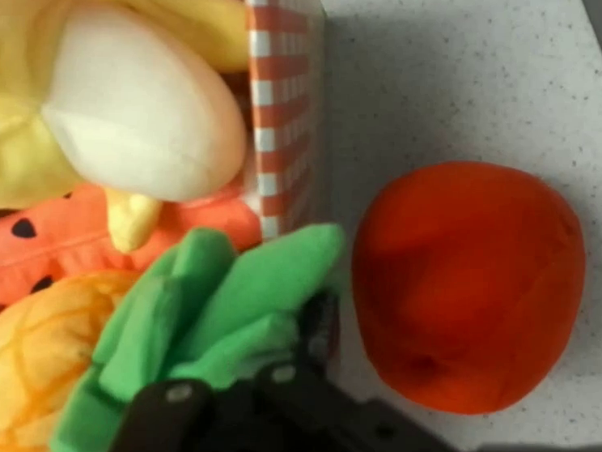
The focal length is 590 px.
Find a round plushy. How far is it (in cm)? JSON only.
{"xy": [467, 266], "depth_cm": 16.2}
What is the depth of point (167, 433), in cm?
9.7
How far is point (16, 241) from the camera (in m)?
0.216
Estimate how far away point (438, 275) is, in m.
0.160
